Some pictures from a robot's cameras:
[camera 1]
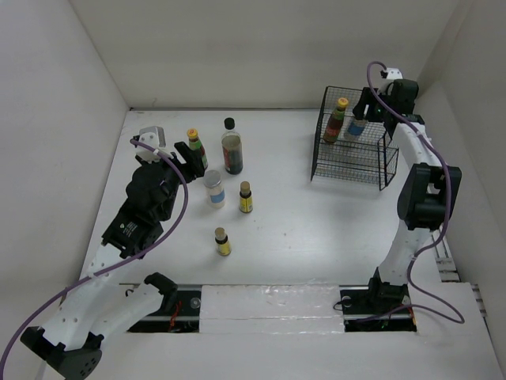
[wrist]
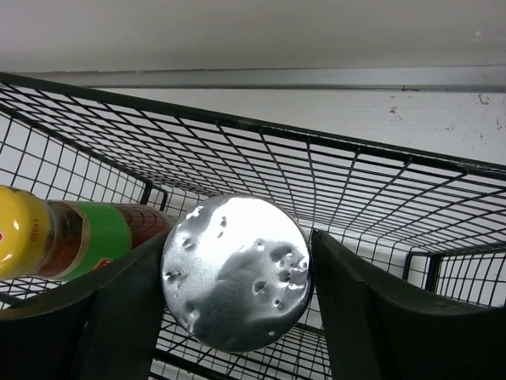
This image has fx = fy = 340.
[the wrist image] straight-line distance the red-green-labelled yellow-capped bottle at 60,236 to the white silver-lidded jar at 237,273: 67 mm
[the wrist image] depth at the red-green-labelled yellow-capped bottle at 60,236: 124 mm
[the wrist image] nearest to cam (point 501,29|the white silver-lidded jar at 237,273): The white silver-lidded jar at 237,273
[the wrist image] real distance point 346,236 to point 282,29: 198 mm
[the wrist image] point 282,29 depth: 309 mm
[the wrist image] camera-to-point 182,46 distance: 349 mm
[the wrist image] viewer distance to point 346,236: 304 mm
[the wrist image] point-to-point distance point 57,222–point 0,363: 78 mm
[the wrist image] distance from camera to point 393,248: 295 mm
